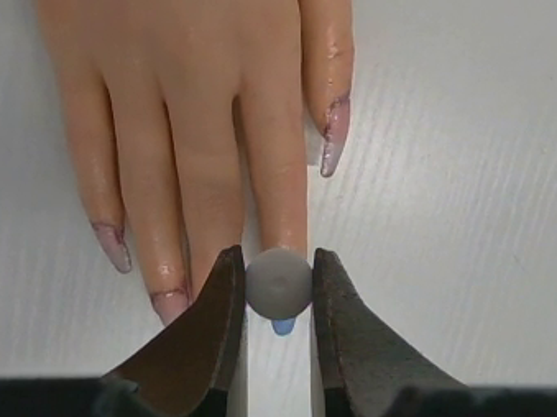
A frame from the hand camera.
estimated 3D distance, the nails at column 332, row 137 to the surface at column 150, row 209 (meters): 0.057
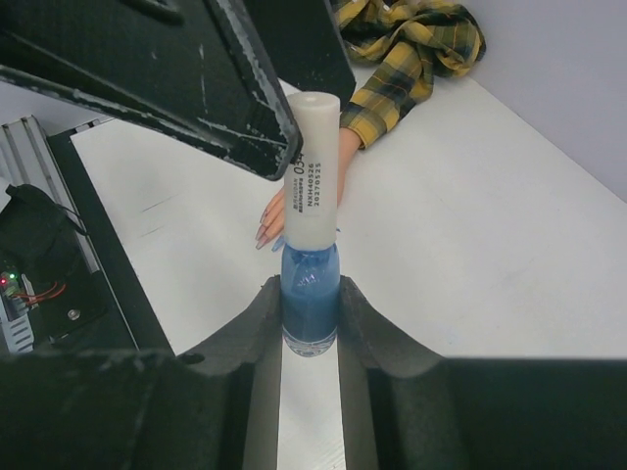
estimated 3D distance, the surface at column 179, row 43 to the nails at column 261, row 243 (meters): 0.475
